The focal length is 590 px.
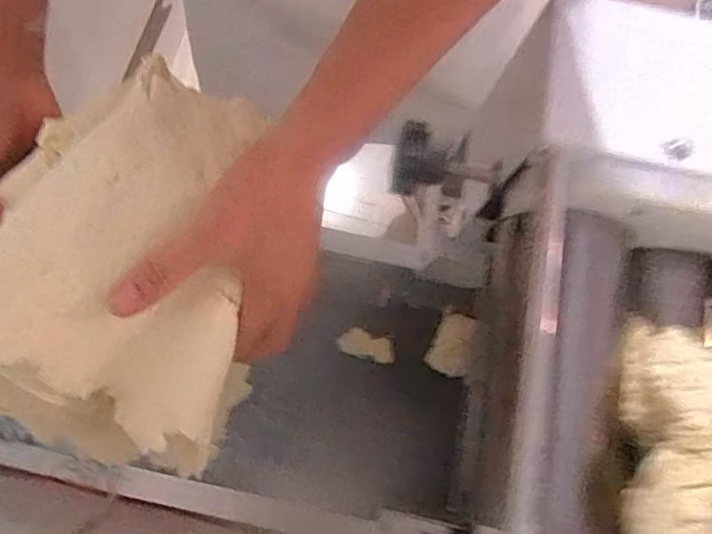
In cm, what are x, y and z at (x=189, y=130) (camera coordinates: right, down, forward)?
(-10.5, -8.6, 36.0)

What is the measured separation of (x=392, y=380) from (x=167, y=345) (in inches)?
17.56

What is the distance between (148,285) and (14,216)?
8.8 cm

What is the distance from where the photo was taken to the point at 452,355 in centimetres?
76.5

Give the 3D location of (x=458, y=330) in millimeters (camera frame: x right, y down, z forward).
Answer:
(126, 79, 768)

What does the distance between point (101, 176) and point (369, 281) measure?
50.4cm

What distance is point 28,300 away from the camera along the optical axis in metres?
0.309

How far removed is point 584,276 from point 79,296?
346 millimetres

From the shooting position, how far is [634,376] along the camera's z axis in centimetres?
43.5

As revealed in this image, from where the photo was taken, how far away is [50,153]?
1.126 ft

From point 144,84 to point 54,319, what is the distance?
15.0cm

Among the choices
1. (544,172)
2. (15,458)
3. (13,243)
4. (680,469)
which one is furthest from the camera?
(15,458)

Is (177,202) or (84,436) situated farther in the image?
(84,436)

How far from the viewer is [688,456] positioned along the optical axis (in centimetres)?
36.9

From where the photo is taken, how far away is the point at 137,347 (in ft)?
1.118

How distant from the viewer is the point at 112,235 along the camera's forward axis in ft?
1.069

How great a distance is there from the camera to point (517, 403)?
1.434ft

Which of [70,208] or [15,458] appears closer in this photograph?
[70,208]

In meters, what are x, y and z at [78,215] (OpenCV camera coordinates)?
(-0.157, -0.029, 0.321)

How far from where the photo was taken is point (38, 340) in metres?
0.313

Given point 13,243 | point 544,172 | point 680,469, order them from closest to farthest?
1. point 13,243
2. point 680,469
3. point 544,172

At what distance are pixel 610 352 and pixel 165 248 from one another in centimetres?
31.5

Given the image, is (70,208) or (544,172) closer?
(70,208)
